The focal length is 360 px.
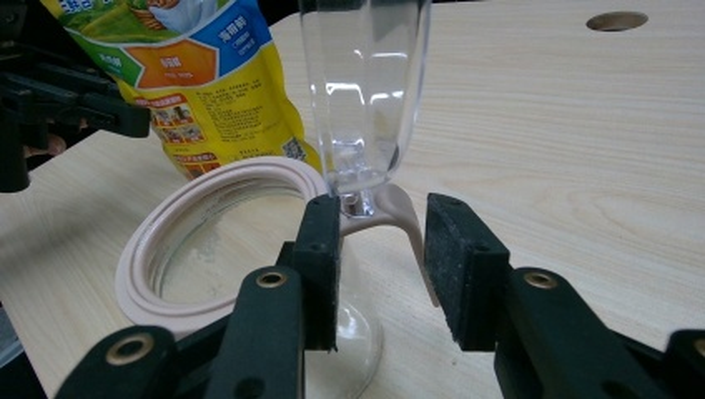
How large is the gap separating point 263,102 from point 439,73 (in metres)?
0.206

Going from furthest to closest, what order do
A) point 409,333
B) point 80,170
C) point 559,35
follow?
1. point 80,170
2. point 559,35
3. point 409,333

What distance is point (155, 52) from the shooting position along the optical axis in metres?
0.213

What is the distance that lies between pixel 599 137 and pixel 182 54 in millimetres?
274

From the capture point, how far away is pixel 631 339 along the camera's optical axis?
0.212 feet

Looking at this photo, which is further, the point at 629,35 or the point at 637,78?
the point at 629,35

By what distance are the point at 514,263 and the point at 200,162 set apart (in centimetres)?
21.9

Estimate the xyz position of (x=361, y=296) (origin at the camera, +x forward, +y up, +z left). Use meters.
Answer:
(0.201, -0.054, -0.005)

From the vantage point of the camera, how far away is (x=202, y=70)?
0.714 feet

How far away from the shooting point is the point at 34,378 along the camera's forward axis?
225mm

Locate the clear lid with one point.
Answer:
(366, 82)

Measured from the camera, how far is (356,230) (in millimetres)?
98

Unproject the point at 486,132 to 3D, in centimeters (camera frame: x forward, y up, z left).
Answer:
(28.0, 5.2, -10.4)

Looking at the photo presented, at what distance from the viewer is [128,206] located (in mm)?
335

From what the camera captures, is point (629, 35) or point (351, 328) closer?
point (351, 328)

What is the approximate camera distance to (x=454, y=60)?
38.1 centimetres

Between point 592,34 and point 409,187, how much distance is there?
0.262 m

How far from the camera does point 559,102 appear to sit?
0.931 ft
